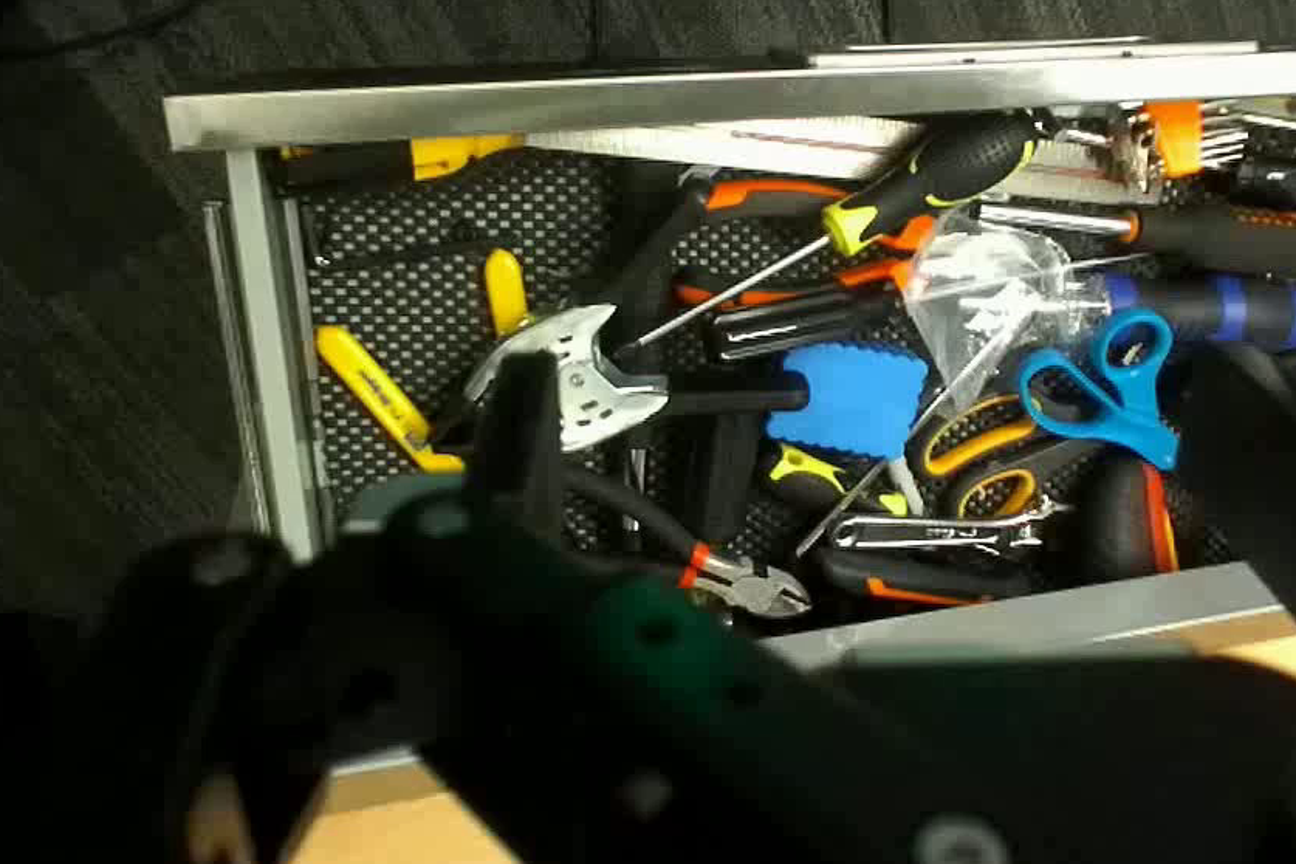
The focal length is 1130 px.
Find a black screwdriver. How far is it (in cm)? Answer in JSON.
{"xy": [974, 149], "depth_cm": 46.3}
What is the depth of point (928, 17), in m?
1.323
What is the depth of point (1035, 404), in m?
0.533
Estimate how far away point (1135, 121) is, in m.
0.506
